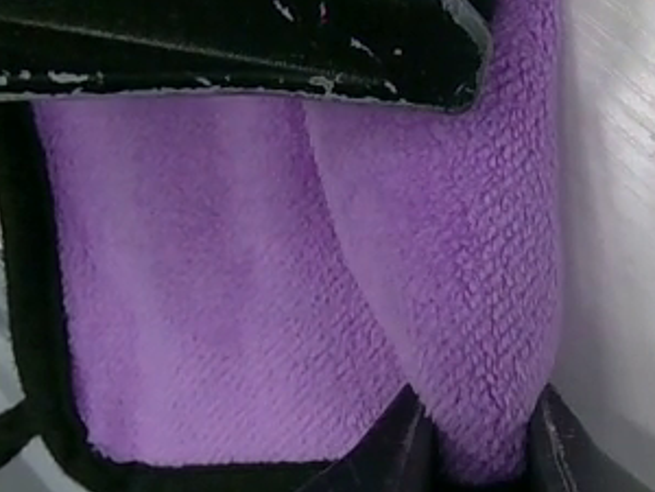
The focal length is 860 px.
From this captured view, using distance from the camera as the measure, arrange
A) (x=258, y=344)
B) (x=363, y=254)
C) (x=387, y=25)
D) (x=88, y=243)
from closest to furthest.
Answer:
(x=387, y=25) < (x=363, y=254) < (x=258, y=344) < (x=88, y=243)

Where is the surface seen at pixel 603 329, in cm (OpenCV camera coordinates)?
(4.5, 1.4, 13.6)

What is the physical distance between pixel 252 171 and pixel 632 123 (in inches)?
2.53

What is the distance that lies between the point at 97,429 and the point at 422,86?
4.14 inches

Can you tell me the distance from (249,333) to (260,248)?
0.051 feet

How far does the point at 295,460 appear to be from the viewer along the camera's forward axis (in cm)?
15.5

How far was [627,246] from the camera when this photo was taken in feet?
0.430

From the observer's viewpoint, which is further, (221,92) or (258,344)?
(258,344)

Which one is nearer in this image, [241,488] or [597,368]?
[597,368]

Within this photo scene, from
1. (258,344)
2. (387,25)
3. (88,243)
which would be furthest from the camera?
(88,243)

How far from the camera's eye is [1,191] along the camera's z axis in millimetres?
180

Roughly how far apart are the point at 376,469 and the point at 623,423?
55 millimetres

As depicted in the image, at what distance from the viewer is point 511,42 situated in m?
0.126

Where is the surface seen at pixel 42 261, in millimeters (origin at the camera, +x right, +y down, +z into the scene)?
(-54, 3, 180)

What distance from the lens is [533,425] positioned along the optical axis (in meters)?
0.121

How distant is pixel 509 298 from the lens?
0.123 m

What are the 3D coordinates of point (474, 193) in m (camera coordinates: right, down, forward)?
(0.021, -0.008, 0.124)

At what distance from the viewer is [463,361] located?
0.123 meters

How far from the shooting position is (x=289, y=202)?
14.9 cm

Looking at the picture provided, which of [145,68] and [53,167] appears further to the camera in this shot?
[53,167]

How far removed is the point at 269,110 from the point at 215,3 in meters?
0.042

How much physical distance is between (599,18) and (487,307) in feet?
0.156

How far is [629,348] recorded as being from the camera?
13.4 cm
